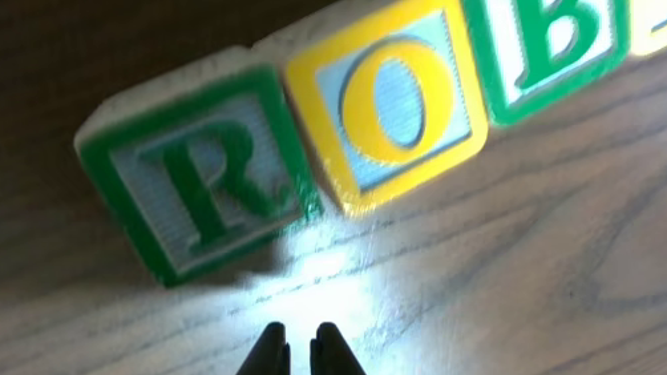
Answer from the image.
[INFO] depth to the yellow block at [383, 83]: 6.7 cm.
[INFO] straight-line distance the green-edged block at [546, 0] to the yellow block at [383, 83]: 3.0 cm.
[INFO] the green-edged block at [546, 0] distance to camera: 6.9 cm.
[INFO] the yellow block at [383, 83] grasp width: 2.9 cm.
